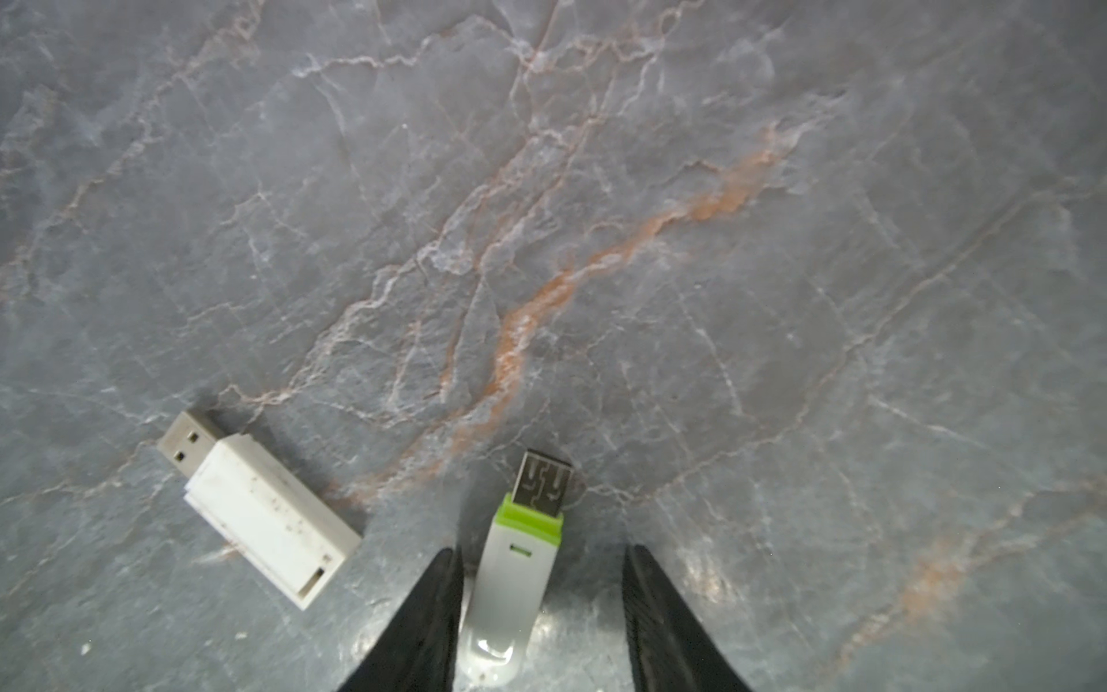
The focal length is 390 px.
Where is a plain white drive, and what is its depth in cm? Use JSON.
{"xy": [262, 510], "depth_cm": 9.4}
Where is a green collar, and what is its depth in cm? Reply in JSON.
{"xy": [531, 519], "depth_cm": 9.1}
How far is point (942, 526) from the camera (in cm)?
9.1
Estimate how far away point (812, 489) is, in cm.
9.3
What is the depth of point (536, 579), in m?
0.092
